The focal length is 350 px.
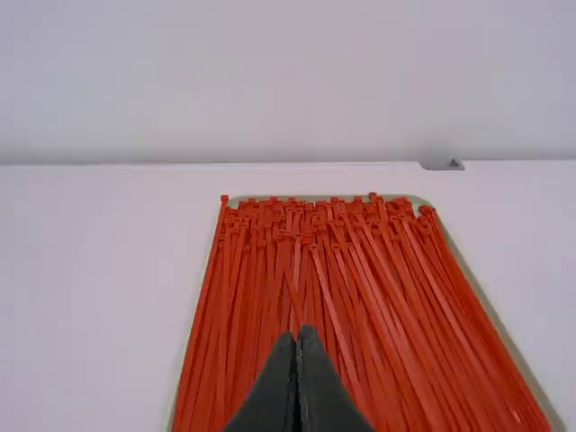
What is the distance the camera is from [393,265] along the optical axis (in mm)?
352

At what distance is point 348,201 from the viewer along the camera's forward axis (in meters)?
0.45

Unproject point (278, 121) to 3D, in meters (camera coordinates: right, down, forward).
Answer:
(-0.027, -0.151, 0.540)

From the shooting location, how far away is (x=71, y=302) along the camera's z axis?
12.47 inches

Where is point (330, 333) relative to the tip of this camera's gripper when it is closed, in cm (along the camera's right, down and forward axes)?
(2.8, 5.9, 19.2)

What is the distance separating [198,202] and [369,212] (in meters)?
0.22

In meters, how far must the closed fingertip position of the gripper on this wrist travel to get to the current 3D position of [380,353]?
0.20

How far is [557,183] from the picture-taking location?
51.1cm

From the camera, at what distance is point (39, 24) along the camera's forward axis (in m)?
0.45

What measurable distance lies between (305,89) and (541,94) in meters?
0.36

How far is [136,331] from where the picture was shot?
0.962 ft

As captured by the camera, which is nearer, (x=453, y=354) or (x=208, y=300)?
(x=453, y=354)

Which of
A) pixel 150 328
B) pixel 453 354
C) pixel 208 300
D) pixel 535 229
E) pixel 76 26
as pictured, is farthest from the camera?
pixel 76 26

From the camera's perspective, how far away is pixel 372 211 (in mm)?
419

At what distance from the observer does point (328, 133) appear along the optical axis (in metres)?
0.55

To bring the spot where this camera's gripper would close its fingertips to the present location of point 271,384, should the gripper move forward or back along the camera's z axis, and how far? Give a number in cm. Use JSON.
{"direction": "back", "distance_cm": 3.1}

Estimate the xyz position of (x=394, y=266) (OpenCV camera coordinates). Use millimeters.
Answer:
(98, 47, 349)

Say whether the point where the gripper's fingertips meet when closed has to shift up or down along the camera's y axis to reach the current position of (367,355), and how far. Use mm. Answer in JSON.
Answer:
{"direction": "down", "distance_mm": 70}

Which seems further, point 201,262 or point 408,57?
point 408,57

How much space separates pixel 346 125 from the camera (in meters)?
0.55

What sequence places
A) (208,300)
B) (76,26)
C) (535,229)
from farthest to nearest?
(76,26) > (535,229) > (208,300)

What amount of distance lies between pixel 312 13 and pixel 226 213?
28.7cm

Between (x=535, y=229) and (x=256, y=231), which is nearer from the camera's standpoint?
(x=256, y=231)

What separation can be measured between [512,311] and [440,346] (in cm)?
9.3

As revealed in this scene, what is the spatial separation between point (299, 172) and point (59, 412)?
39.1 centimetres

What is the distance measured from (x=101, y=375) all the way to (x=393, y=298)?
9.61 inches

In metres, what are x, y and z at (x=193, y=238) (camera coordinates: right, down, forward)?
(-0.116, 0.021, 0.395)
